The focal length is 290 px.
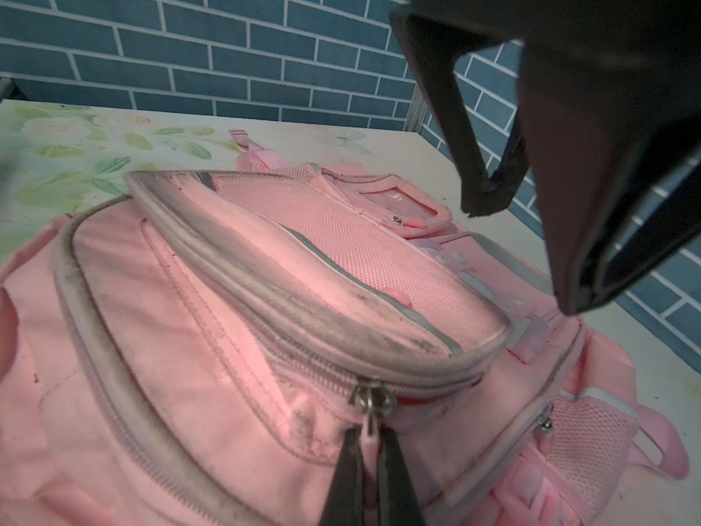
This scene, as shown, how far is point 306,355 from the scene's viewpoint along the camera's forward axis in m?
0.101

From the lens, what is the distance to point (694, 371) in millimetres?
361

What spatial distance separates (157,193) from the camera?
17.1cm

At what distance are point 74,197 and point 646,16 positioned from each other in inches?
17.17

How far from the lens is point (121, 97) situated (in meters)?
0.527

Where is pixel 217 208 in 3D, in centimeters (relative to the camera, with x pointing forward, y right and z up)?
(17.3, -7.4, 2.8)

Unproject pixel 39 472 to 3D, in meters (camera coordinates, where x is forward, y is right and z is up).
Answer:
(0.119, -0.120, -0.076)

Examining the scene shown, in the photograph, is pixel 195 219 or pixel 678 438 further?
pixel 678 438

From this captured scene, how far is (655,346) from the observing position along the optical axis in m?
0.356

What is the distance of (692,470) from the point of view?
0.797 ft

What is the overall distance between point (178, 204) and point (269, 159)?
1.006 ft

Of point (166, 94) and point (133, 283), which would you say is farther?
point (166, 94)

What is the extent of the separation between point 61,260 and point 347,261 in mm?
136

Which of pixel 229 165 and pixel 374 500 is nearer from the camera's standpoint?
pixel 374 500

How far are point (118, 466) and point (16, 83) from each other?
632 millimetres

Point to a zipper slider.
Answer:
[372,400]

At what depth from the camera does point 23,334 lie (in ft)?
0.461

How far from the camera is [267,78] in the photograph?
59.5cm
